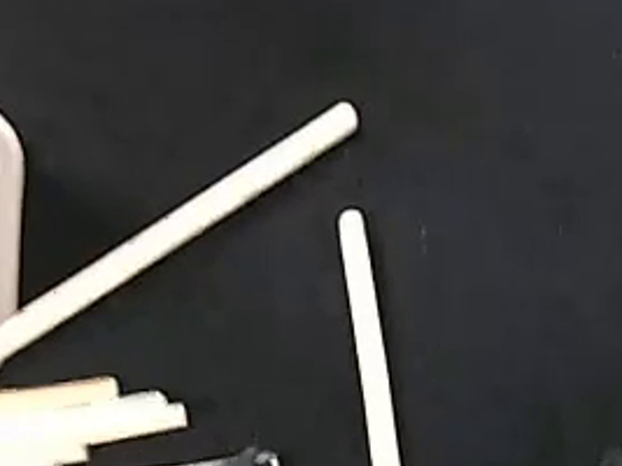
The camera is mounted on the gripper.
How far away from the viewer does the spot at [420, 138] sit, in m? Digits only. 0.237
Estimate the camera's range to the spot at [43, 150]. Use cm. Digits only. 24.3
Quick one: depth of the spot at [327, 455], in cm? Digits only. 21.3
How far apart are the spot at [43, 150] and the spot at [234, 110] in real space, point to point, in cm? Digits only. 4.4
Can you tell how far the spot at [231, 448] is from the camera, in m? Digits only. 0.214
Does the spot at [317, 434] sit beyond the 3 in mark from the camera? Yes.
